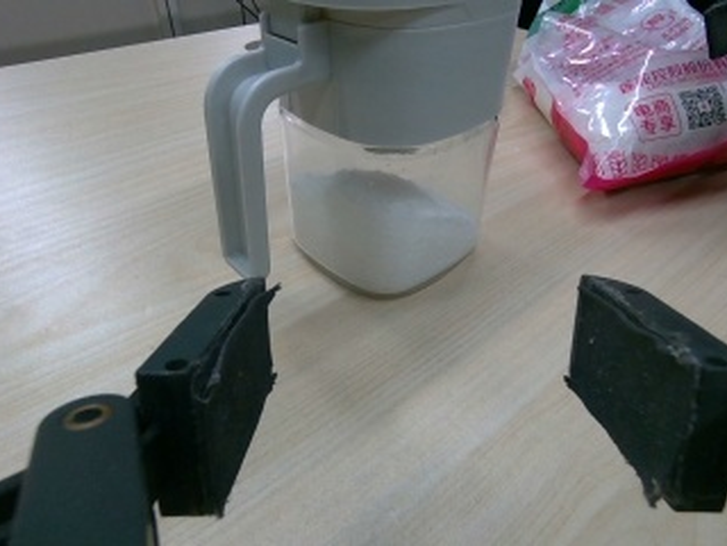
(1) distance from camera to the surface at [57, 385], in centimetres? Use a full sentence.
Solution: The camera depth at the surface at [57, 385] is 16.9 centimetres.
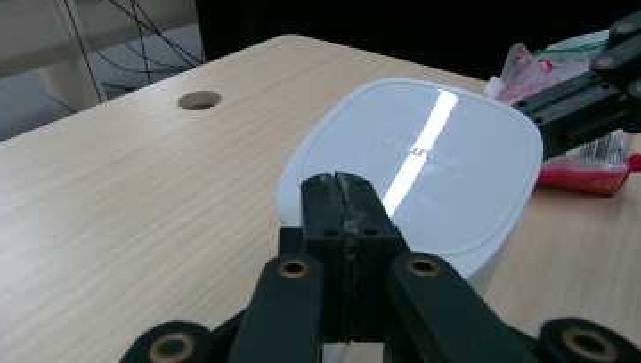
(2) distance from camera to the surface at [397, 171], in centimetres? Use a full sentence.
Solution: The camera depth at the surface at [397, 171] is 13.2 centimetres.
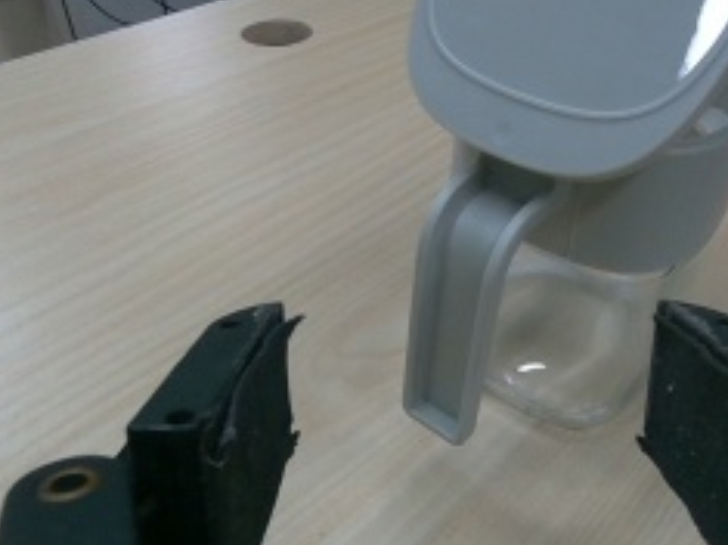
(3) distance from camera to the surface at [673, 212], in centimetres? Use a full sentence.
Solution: The camera depth at the surface at [673, 212] is 15.8 centimetres.
